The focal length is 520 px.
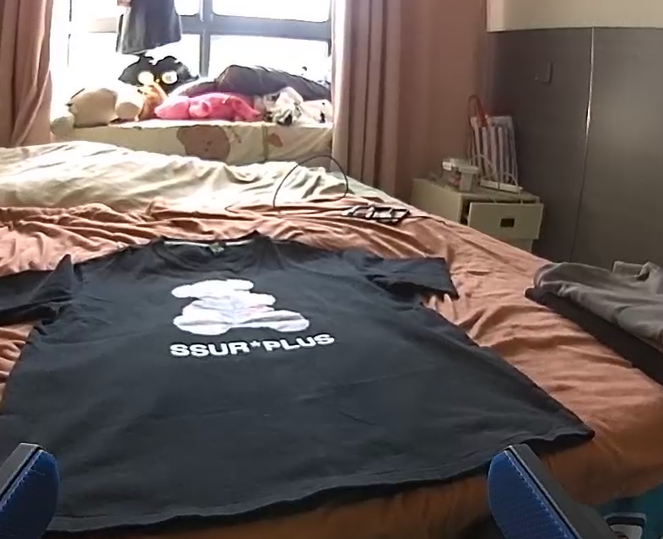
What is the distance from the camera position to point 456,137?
7.295ft

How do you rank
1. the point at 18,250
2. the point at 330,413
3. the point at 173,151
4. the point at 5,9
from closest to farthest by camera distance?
1. the point at 330,413
2. the point at 18,250
3. the point at 5,9
4. the point at 173,151

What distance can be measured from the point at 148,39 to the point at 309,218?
137.5cm

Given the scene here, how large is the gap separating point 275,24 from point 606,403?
2.799m

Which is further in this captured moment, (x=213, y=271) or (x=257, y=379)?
(x=213, y=271)

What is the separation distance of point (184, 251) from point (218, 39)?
2170 millimetres

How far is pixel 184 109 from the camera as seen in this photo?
2.050 meters

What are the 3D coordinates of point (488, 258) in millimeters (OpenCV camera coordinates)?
(328, -24, 1053)

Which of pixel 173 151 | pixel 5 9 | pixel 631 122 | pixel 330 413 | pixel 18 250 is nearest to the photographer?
pixel 330 413

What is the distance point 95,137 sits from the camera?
175.6 cm

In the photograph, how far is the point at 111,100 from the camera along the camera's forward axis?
177.6 cm

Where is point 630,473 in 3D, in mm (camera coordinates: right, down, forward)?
(312, 200, 440)

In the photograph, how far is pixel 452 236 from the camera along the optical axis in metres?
1.111

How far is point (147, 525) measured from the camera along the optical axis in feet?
1.016

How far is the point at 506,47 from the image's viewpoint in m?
2.118

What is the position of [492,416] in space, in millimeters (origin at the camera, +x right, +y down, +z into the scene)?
(154, 136, 463)

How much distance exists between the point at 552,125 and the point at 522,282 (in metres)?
1.298

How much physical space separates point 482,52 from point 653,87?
2.919 ft

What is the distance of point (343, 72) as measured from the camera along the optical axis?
196.3 cm

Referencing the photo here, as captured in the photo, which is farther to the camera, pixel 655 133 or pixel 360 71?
pixel 360 71

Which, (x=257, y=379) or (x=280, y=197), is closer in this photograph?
(x=257, y=379)

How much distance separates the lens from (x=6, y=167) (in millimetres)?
1310

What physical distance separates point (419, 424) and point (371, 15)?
6.077 feet
